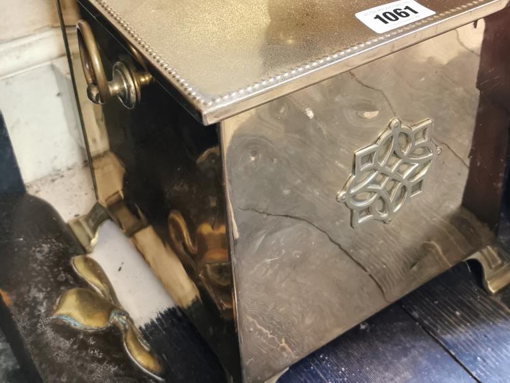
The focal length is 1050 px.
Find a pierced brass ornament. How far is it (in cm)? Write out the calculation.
Location: (388, 172)
Opposite edges: (352, 224), (427, 120)
Size in pixels = sqrt((427 - 352)^2 + (224 - 120)^2) = 128 px
True size ≈ 9.1 cm
Distance from the camera = focal length * true size / size in pixels = 1050 * 9.1 / 128 = 74.6 cm
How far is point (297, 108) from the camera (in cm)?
66.0
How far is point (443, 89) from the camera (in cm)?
73.8
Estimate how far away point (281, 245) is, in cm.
70.9
